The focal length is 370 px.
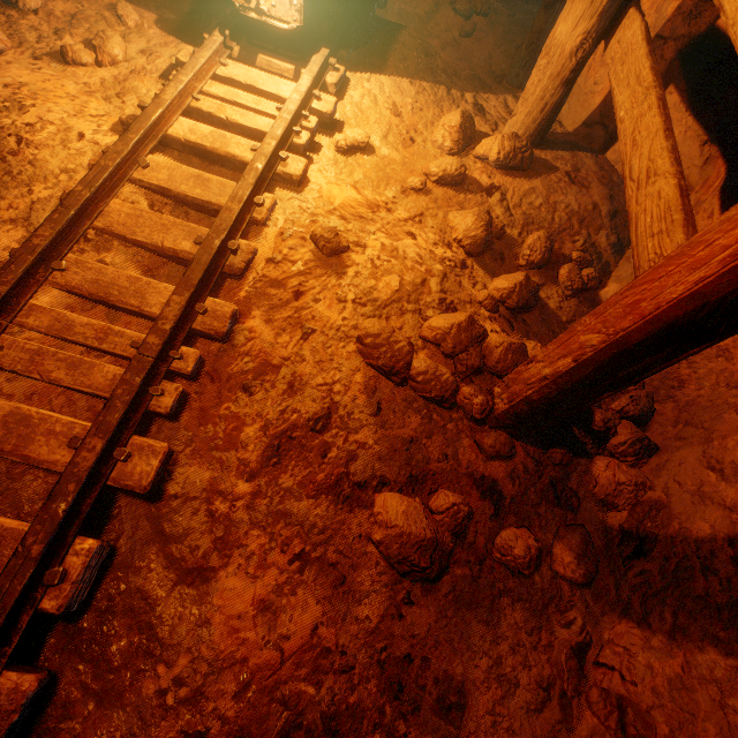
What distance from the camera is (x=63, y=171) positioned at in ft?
6.84

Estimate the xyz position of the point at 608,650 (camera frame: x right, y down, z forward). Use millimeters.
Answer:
(975, 1148, 1503)

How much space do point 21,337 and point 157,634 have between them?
1435mm

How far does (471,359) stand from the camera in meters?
1.96

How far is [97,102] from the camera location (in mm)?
2531

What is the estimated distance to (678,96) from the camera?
2.55m

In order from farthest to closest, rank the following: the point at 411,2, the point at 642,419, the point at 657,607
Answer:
the point at 411,2, the point at 642,419, the point at 657,607

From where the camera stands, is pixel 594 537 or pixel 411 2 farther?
pixel 411 2

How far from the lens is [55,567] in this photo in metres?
1.31

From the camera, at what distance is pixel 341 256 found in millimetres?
2227

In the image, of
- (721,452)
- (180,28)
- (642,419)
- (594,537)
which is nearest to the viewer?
(721,452)

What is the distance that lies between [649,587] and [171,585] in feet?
6.55

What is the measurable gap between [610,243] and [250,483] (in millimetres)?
3031

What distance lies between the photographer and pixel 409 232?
247 cm

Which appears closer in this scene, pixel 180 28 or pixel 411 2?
pixel 180 28

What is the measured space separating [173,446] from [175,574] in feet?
1.76

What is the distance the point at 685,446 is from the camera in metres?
1.83

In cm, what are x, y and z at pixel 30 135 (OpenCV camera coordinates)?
(-197, -136, 215)

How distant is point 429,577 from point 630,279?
92.8 inches

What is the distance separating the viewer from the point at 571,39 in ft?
8.20

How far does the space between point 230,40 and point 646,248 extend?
10.8ft

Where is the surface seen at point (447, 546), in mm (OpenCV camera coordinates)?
(356, 798, 1664)

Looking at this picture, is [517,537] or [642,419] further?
[642,419]
